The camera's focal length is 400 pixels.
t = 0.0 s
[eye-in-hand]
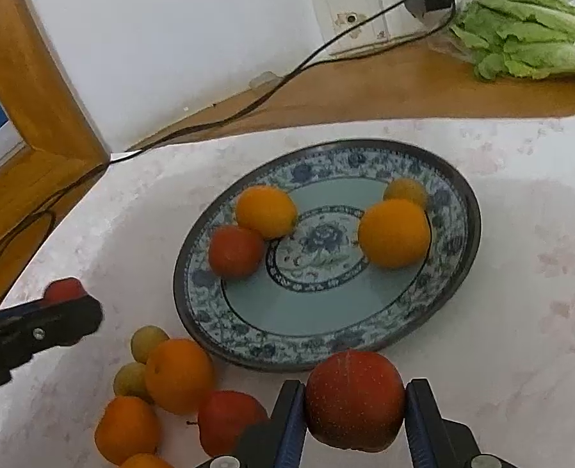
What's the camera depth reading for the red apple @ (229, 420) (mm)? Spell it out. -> one hundred forty-one millimetres
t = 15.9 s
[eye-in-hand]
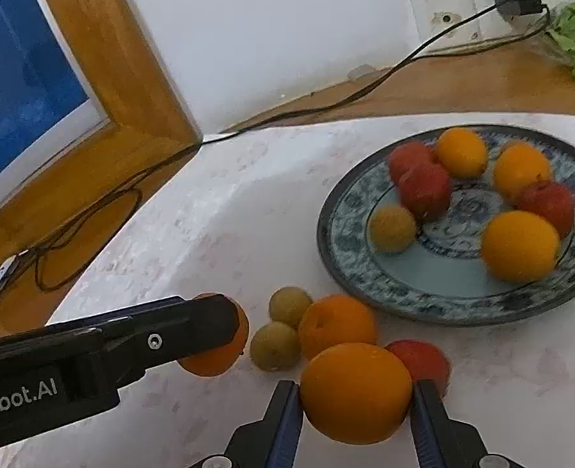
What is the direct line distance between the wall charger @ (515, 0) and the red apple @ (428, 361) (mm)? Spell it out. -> four hundred sixty-eight millimetres
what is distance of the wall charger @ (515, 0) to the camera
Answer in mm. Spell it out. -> three hundred sixty-five millimetres
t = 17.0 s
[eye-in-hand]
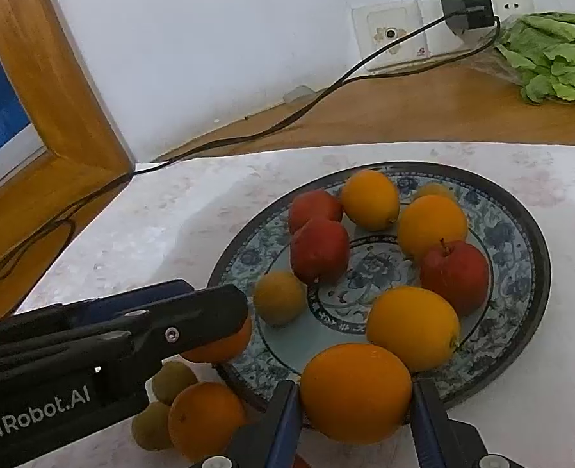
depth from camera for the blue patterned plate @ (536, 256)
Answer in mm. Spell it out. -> one hundred fifty-five millimetres
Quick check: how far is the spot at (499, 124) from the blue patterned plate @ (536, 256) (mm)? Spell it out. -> one hundred ninety millimetres
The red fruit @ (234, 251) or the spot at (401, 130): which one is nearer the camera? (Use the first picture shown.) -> the red fruit @ (234, 251)
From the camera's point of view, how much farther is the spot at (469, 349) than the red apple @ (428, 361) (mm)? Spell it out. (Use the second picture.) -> twenty-one millimetres
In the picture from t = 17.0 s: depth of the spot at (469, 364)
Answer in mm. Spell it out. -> one hundred thirty-six millimetres
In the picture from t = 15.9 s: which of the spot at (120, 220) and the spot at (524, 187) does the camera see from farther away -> the spot at (120, 220)
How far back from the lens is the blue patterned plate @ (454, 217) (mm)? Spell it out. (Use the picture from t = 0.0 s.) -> one hundred ninety-seven millimetres
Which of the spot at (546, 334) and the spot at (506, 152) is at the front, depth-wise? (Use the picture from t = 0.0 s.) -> the spot at (546, 334)
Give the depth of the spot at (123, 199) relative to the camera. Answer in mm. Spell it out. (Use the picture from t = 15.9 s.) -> five hundred three millimetres
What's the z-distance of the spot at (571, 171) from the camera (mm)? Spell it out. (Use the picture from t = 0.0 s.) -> two hundred five millimetres
